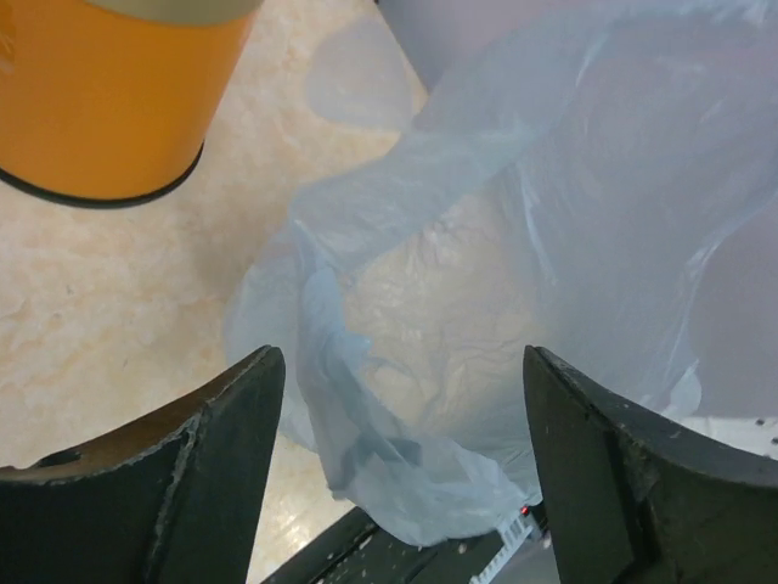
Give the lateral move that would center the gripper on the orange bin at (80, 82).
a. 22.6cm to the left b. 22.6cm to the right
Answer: a. 22.6cm to the left
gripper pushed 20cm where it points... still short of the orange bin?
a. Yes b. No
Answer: a. Yes
